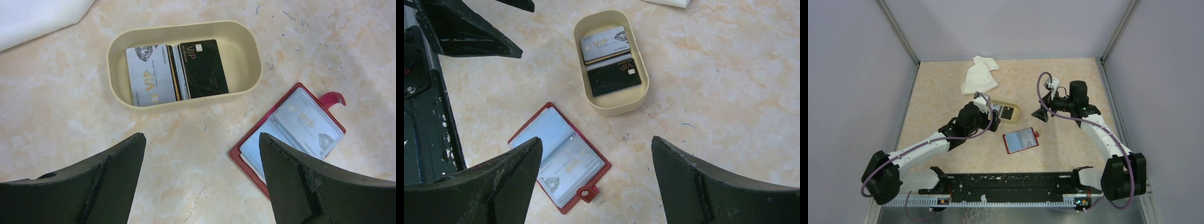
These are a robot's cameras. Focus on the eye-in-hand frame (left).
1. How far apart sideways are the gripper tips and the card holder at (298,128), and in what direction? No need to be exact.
0.14 meters right
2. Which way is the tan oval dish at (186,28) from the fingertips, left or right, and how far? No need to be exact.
0.02 meters left
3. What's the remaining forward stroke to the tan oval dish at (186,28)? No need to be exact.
0.17 meters
